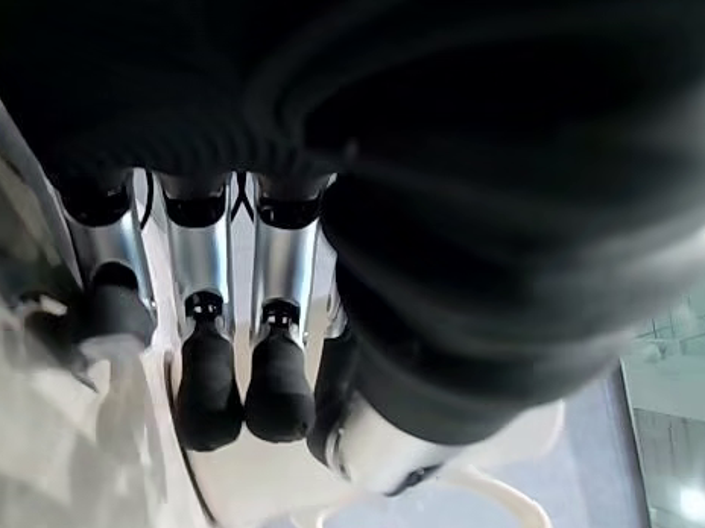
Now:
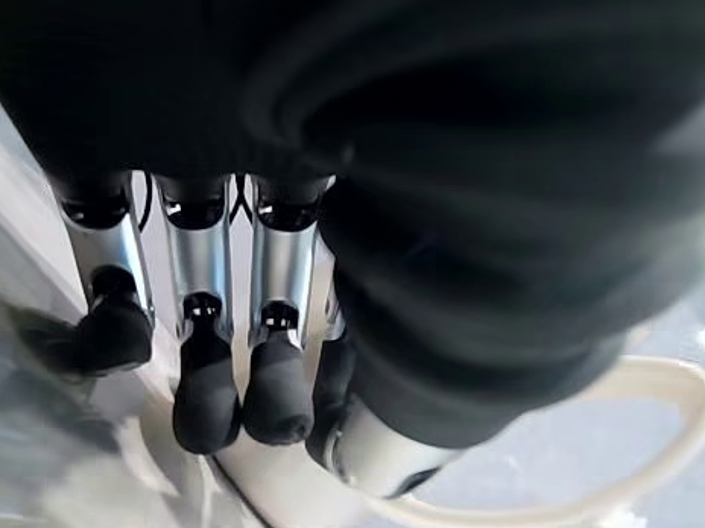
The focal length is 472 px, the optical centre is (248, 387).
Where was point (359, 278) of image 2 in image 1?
on the gripper
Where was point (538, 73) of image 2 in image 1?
on the gripper
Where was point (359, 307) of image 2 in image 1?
on the gripper
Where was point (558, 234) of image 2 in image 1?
on the gripper
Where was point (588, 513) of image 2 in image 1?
out of view
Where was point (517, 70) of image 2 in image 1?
on the gripper
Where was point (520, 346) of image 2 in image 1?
on the gripper
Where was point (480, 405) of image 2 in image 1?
on the gripper
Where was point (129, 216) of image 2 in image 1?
on the gripper
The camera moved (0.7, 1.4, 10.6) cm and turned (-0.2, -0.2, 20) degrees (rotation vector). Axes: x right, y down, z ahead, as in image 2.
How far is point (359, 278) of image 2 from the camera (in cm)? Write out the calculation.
Same point in image 1: it moves with the camera, so can't triangulate
Depth by eye: about 7.5 cm
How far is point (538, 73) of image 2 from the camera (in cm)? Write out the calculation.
Same point in image 1: it moves with the camera, so can't triangulate
Depth by eye: about 4.2 cm
